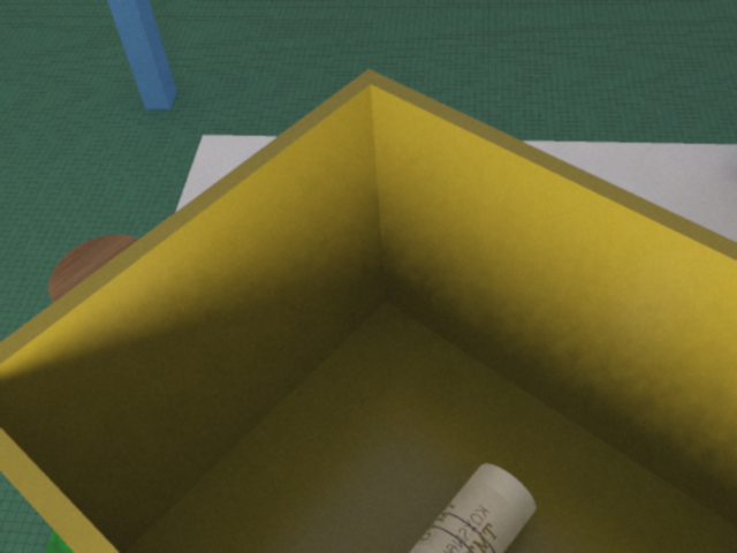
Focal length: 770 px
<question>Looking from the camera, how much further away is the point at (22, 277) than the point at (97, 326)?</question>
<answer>In this image, the point at (22, 277) is behind the point at (97, 326) by roughly 134.5 centimeters.</answer>
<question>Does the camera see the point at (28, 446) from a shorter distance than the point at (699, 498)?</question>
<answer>Yes</answer>
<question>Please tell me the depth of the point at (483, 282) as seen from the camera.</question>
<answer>The estimated depth of the point at (483, 282) from the camera is 52.4 centimeters.</answer>
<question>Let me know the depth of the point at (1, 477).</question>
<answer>The point at (1, 477) appears at a camera distance of 142.2 centimeters.</answer>
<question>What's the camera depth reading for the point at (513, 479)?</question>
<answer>The estimated depth of the point at (513, 479) from the camera is 48.6 centimeters.</answer>
